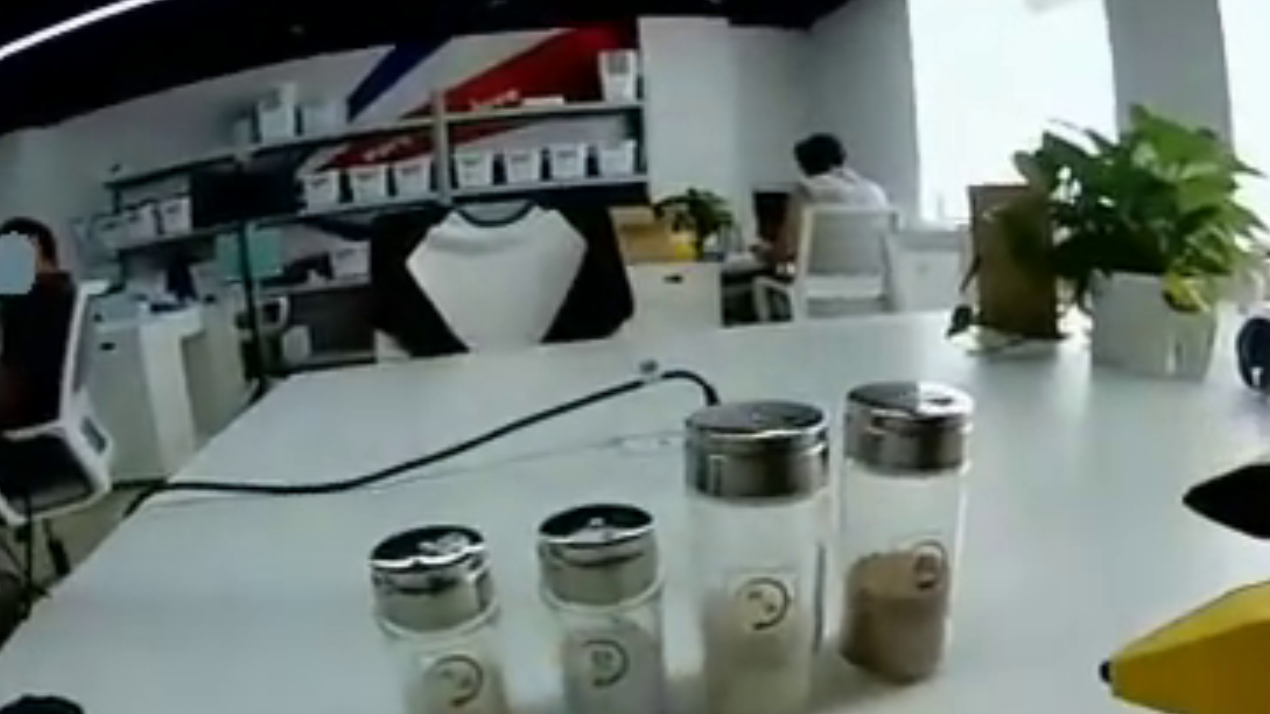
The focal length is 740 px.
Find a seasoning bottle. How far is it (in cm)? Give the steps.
Pixel: (753, 456)
Edges: (697, 563), (823, 563)
Apparent size = 823 - 697 = 126 px
Real size ~ 4.8 cm
Depth = focal length * real size / apparent size = 740 * 4.8 / 126 = 28.2 cm
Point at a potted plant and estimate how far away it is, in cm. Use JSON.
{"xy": [1152, 229], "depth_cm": 75.7}
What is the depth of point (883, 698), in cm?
29.4
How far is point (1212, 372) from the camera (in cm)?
83.9
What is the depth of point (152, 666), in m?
0.33
